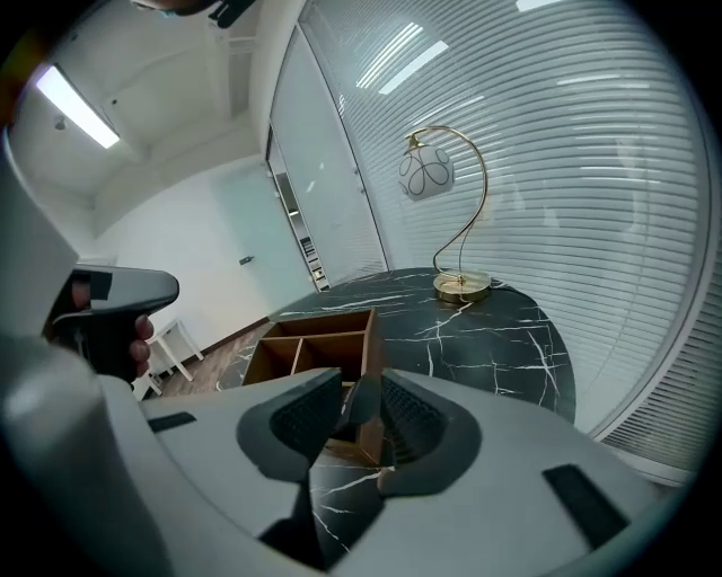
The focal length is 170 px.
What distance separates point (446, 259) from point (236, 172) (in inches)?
116.48

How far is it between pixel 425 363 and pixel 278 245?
8.730 feet

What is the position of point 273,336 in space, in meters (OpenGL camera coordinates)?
(-0.164, -0.091, -0.285)

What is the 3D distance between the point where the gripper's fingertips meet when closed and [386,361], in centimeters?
18.0

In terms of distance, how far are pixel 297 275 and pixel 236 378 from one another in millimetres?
2438

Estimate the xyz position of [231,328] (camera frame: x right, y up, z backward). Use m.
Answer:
(-2.037, -0.648, -2.228)

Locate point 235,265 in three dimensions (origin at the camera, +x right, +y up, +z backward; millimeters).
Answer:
(-1858, 314, -2133)

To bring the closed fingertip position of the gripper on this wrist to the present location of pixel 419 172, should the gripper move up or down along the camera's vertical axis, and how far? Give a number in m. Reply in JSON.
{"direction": "up", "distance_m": 0.291}

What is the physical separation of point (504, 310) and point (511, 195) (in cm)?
29.4

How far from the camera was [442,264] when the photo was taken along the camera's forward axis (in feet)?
1.992

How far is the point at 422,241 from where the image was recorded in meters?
0.642

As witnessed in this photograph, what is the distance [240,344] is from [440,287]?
271.0 centimetres

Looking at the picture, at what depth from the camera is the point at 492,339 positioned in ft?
0.821

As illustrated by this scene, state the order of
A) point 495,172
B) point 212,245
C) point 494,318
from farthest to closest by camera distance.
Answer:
point 212,245 → point 495,172 → point 494,318

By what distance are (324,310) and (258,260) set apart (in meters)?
2.274

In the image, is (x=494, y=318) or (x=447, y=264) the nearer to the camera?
(x=494, y=318)

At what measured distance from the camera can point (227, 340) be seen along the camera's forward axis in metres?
2.208

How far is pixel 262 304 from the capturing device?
241.6 centimetres

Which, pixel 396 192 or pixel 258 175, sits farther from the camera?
pixel 258 175

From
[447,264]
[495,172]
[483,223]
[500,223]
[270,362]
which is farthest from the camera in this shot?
[447,264]

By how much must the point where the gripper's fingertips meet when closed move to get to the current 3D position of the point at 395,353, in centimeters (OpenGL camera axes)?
(6.9, -7.3, -20.1)

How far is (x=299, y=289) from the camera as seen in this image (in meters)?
2.696

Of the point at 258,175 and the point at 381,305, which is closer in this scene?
the point at 381,305

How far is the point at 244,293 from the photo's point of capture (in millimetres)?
2258

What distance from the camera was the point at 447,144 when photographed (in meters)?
0.378

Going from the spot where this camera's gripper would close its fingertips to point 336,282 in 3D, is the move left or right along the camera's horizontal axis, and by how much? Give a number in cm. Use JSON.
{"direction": "left", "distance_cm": 25.9}

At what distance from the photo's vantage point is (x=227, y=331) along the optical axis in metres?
2.199
